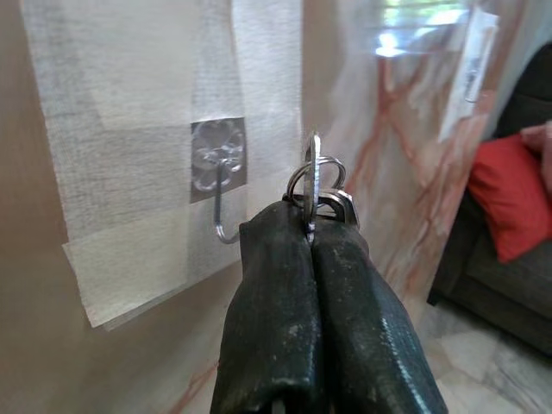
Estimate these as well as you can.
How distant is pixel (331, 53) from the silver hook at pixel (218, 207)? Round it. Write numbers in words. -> three inches
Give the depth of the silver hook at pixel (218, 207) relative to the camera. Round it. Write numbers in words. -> five inches
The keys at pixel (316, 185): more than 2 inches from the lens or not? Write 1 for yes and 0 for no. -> 1
